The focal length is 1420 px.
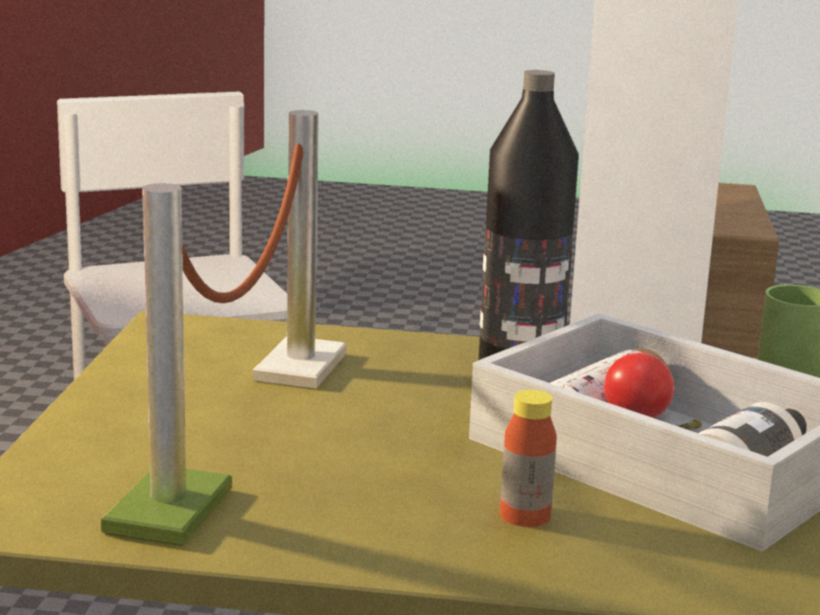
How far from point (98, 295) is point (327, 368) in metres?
1.75

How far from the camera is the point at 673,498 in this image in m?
1.17

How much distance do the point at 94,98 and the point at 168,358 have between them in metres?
2.17

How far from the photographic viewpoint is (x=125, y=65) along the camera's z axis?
5.39 meters

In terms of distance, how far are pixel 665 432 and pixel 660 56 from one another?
1587mm

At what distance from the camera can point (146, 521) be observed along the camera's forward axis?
1.10 m

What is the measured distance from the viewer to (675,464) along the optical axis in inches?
45.73

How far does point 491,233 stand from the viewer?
1.41 m

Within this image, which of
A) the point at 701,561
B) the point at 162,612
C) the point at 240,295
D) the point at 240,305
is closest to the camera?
the point at 701,561

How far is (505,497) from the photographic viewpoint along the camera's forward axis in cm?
115.2

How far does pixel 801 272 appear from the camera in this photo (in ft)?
16.42

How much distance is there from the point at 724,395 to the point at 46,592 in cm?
183.1

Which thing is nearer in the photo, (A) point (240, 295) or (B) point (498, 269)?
(A) point (240, 295)

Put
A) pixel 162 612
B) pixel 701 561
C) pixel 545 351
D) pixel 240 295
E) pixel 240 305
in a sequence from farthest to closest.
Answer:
pixel 240 305
pixel 162 612
pixel 545 351
pixel 240 295
pixel 701 561

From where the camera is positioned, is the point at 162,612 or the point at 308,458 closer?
the point at 308,458

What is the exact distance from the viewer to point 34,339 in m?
4.11

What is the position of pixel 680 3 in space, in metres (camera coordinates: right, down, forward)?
(0.492, -0.553, 2.588)

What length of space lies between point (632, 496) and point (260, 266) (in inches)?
15.43

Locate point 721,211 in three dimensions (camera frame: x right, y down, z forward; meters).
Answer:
(0.716, -0.222, 3.272)

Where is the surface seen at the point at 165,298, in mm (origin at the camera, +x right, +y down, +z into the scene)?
(-186, -7, 1079)

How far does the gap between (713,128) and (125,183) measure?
1.35 m

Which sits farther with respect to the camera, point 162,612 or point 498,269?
point 162,612

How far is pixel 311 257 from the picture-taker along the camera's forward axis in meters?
1.41
